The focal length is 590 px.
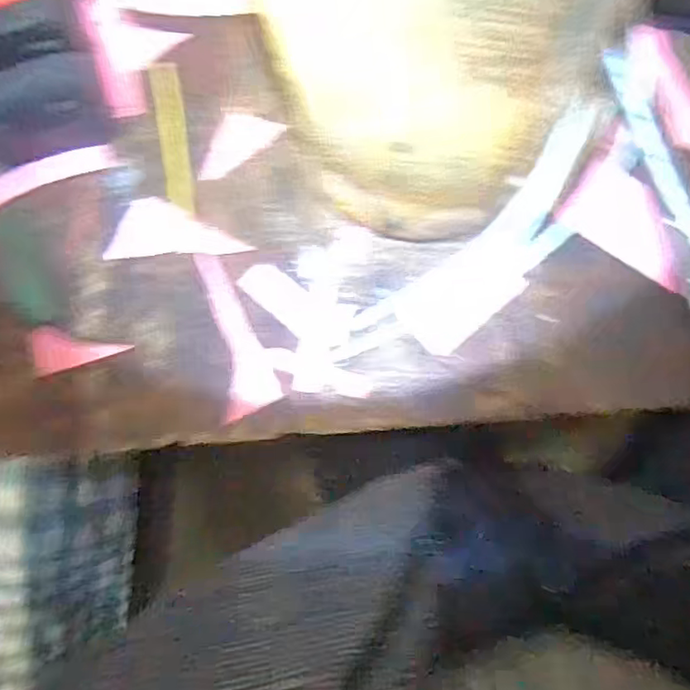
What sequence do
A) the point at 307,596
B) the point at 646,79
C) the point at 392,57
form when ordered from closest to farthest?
the point at 307,596 < the point at 392,57 < the point at 646,79

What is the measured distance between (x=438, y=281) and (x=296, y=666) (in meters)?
0.290

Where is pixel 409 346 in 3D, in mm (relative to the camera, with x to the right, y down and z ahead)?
(46, 1, 423)

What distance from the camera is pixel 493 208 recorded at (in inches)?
16.22

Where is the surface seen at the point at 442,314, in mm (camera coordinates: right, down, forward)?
(70, -22, 423)

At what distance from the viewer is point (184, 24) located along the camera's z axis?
0.480 meters

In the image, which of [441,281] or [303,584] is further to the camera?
[441,281]

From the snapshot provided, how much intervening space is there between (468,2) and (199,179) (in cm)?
28.4

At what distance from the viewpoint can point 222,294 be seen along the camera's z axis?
1.438 ft

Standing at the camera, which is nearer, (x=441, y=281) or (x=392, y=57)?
(x=392, y=57)

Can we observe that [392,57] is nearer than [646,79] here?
Yes

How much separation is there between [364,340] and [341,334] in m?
0.017

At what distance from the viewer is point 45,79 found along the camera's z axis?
0.448m

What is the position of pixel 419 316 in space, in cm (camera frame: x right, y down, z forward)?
(5.3, -2.1, 42.4)

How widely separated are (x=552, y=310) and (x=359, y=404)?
0.506 ft

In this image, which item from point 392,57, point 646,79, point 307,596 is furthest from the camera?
point 646,79

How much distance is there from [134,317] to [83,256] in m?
0.061

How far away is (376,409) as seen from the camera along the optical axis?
0.422 metres

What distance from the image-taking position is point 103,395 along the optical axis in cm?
43.6

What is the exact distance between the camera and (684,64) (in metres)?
0.436

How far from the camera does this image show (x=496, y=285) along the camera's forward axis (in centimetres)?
42.2

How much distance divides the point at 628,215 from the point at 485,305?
120 mm

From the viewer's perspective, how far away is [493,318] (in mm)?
423
